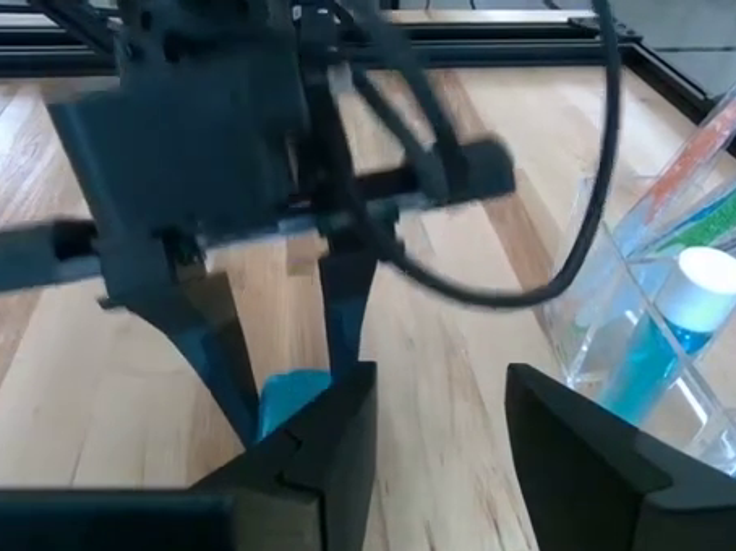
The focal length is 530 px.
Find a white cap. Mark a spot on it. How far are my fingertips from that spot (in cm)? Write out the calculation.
Where the fingertips would meet: at (443, 383), depth ≈ 10.9 cm
White cap: at (707, 282), depth ≈ 16.9 cm
Forward = object depth - fingertip depth = 16.9 - 10.9 = 6.0 cm
Right of the fingertips ≈ 9.1 cm
Down from the fingertips ≈ -2.2 cm
Distance = sqrt(forward^2 + right^2 + down^2) = sqrt(6.0^2 + 9.1^2 + (-2.2)^2) = 11.1 cm
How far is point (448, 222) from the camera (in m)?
0.342
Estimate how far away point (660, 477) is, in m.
0.061
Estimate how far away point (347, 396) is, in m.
0.087
